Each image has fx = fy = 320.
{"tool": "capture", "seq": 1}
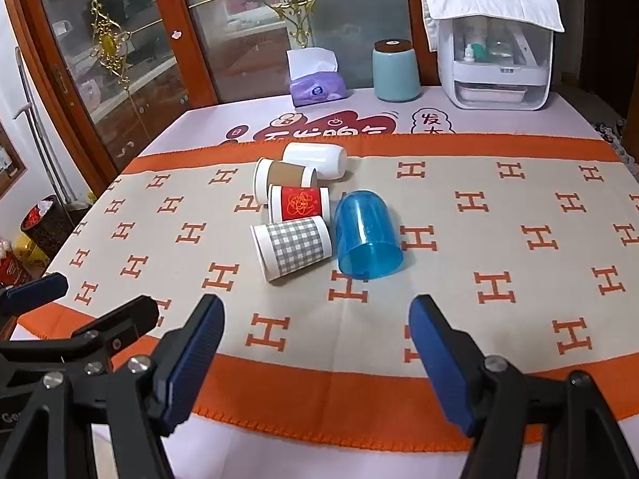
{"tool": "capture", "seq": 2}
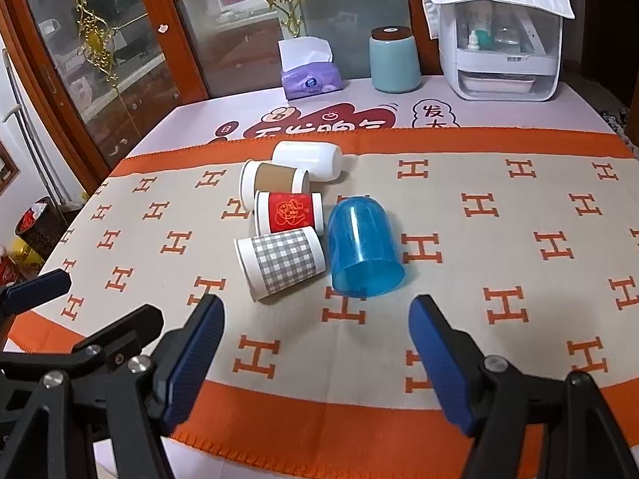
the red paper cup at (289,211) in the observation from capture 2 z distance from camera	37.1 cm
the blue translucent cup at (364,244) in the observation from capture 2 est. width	7.3 cm
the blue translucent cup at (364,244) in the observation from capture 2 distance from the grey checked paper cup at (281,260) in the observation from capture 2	8.5 cm
